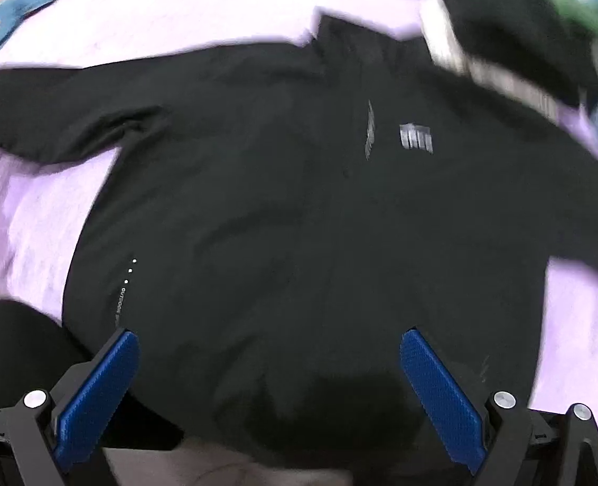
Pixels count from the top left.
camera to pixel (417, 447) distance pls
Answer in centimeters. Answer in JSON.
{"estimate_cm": 28.4}
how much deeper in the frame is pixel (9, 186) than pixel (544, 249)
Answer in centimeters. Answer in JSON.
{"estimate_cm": 6.3}
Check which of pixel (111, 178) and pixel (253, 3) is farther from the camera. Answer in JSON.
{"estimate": "pixel (253, 3)"}
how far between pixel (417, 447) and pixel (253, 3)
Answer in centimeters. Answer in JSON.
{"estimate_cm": 87.6}
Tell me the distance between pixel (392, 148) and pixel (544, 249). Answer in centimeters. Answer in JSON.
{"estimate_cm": 24.2}
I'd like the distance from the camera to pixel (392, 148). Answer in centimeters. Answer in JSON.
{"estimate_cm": 41.2}
